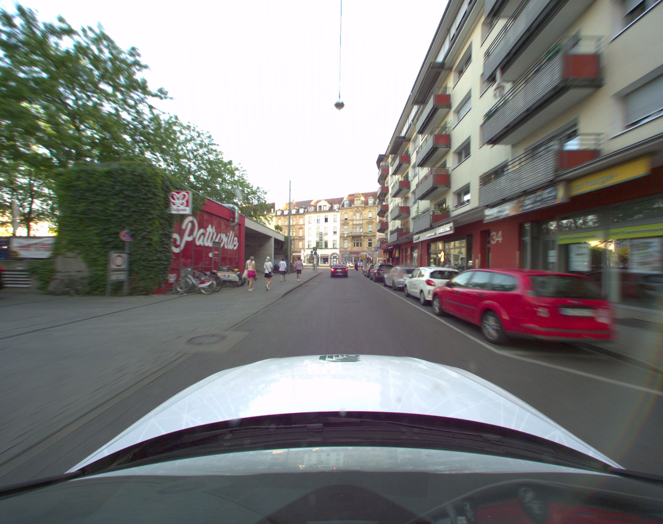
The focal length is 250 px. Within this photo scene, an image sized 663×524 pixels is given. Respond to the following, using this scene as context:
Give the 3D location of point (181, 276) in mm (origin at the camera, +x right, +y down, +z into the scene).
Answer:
(-6887, 715, 11060)

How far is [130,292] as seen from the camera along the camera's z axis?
394 inches

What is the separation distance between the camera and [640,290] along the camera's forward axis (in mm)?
9105

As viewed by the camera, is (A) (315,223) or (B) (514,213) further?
(A) (315,223)

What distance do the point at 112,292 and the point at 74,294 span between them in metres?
1.44

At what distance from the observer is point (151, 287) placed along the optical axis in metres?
10.1

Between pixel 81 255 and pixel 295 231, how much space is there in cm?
6819

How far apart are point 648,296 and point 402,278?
9.07 meters

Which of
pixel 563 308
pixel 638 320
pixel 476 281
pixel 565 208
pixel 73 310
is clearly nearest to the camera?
pixel 563 308

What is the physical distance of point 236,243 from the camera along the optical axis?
18.9 m

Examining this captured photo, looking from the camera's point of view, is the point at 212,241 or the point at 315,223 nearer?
the point at 212,241

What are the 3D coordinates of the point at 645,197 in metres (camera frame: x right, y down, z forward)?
(8.03, -1.62, 6.44)

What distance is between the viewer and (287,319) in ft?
22.6

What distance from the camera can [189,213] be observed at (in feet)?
35.9

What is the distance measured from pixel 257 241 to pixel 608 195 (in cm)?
2726

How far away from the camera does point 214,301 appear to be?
969 cm

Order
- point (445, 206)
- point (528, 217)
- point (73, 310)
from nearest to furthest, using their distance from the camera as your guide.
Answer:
point (73, 310) < point (528, 217) < point (445, 206)

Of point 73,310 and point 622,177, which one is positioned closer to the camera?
point 622,177

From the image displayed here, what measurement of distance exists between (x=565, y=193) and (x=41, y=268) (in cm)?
1915

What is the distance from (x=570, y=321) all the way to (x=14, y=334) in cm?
1074

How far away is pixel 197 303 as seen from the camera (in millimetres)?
9120

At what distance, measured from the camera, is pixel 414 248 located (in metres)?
26.7

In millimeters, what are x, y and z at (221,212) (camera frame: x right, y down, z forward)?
(-7455, -3102, 16138)
